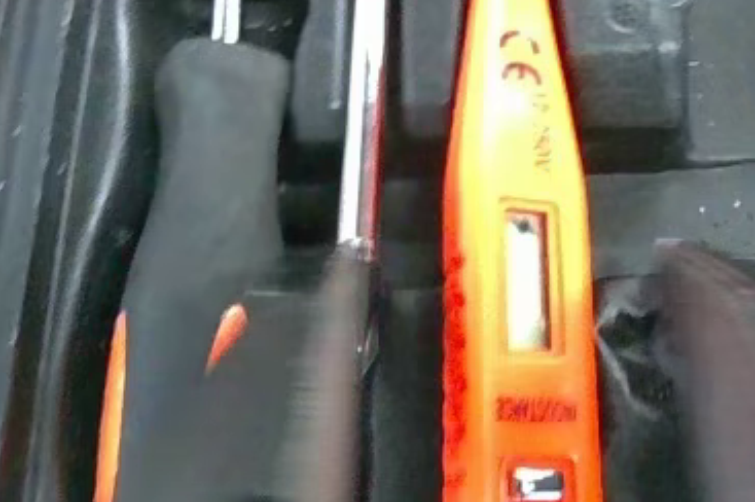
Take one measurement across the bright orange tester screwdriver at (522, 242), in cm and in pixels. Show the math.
Real span: about 1.9 cm
Endpoints: (443, 246), (589, 240)
Span in the image = sqrt((589 - 443)^2 + (246 - 240)^2) = 146 px
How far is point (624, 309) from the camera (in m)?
0.106
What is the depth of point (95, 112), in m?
0.111
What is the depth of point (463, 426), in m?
0.096
